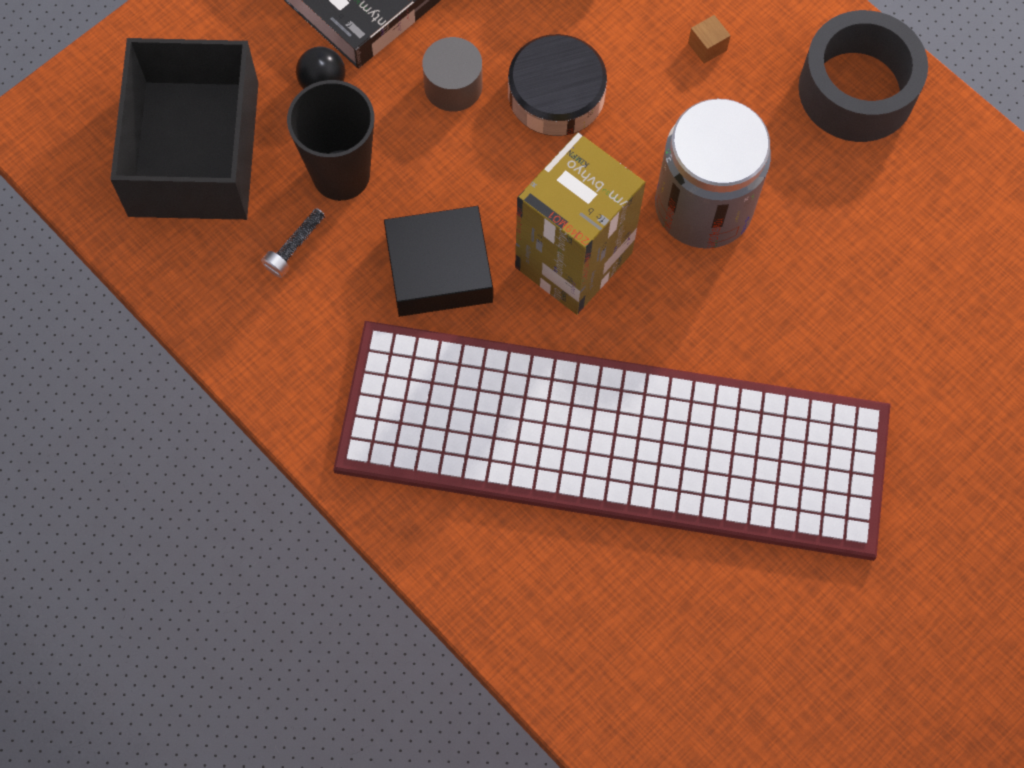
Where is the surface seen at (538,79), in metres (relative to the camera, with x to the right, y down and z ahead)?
(0.023, -0.261, 1.410)

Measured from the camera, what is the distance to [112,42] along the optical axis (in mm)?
1458

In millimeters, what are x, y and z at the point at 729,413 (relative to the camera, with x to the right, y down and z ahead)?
(175, 24, 1327)

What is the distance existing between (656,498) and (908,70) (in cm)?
44.2

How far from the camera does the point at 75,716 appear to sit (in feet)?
6.700

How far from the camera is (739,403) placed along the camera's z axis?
52.47 inches

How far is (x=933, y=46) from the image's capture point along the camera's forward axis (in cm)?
238.6

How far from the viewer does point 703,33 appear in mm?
1439

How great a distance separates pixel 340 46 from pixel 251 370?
12.17 inches

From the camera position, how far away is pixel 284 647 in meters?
2.075

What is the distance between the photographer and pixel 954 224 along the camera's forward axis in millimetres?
1406

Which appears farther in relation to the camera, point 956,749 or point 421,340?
point 421,340

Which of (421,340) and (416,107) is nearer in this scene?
(421,340)

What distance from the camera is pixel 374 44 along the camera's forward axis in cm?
144.1

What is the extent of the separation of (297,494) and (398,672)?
26.9 cm

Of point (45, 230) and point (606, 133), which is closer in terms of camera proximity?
point (606, 133)

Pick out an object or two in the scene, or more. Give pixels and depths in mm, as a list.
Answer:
- keyboard (616, 440): 1318 mm
- jar (712, 173): 1289 mm

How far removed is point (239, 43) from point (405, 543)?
1.451 feet
